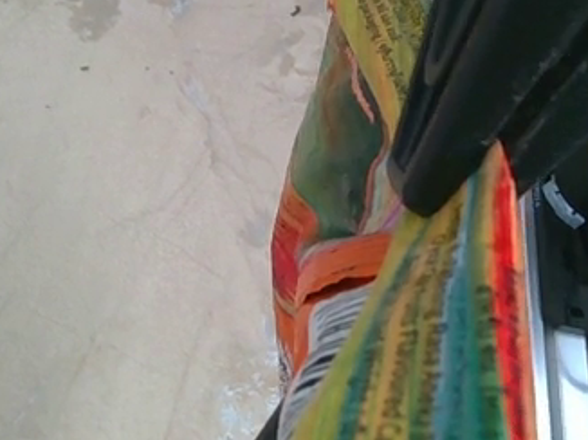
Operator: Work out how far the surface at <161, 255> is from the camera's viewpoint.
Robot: 0.374 metres
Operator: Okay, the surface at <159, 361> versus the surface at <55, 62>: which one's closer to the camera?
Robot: the surface at <159, 361>
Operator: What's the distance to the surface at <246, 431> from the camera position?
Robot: 0.348 metres
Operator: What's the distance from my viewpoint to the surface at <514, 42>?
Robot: 0.059 metres
